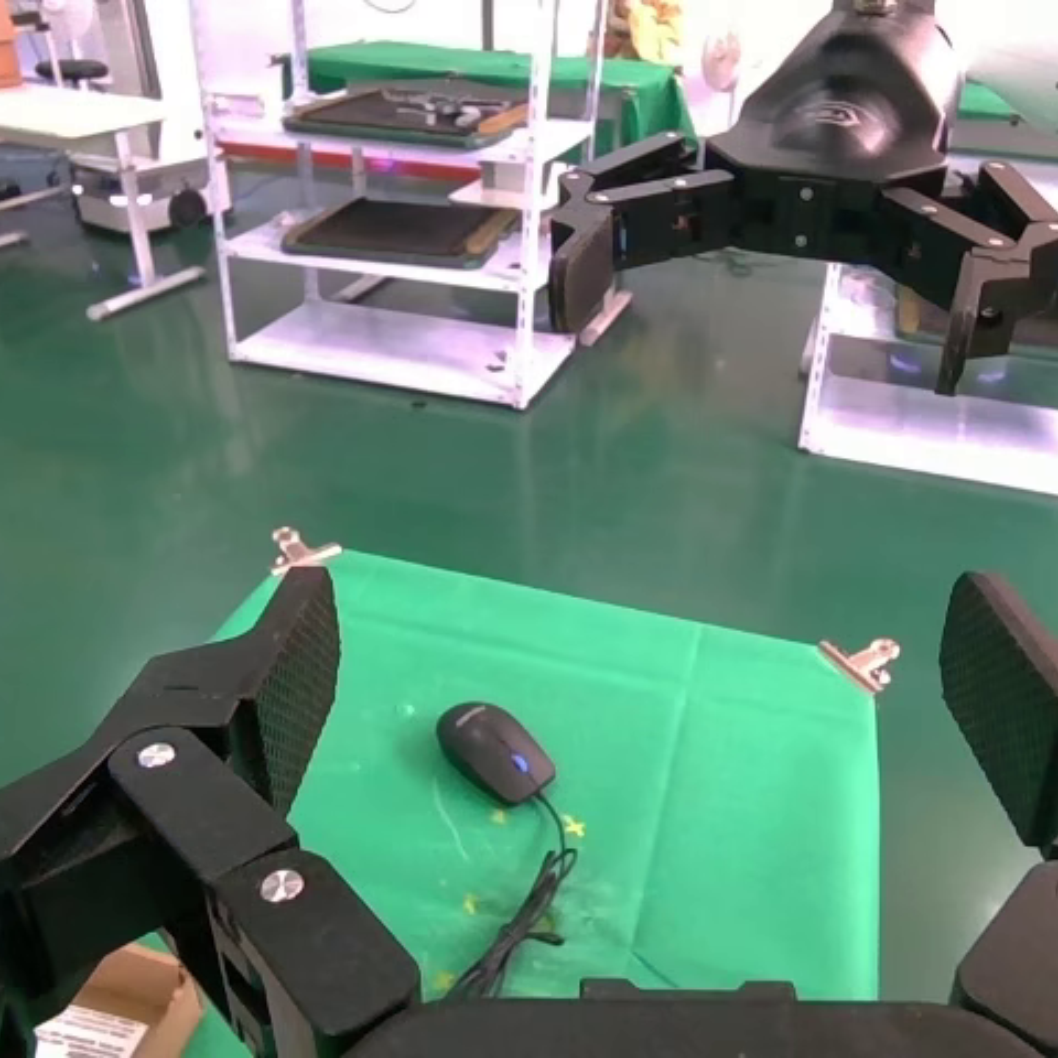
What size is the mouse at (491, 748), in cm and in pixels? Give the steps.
Real span ≈ 9.1 cm
Opposite edges: (451, 708), (537, 793)
Apparent span = sqrt((537 - 451)^2 + (793 - 708)^2) = 121 px
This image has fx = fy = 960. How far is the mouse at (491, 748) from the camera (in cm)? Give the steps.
Distance = focal length * real span / apparent span = 960 * 9.1 / 121 = 72.2 cm
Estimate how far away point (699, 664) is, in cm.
82.8
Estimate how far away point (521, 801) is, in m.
0.690
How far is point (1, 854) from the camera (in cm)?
9.2
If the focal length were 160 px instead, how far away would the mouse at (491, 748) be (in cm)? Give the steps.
Distance = focal length * real span / apparent span = 160 * 9.1 / 121 = 12.0 cm
